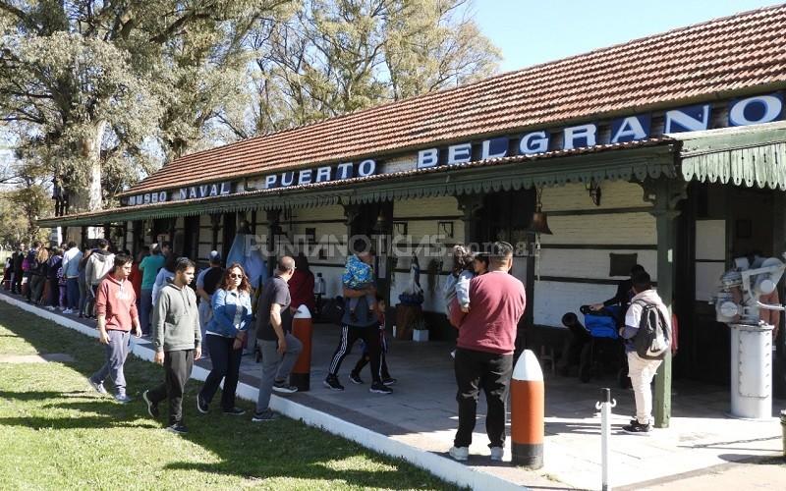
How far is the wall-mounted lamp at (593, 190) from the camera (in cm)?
892.2
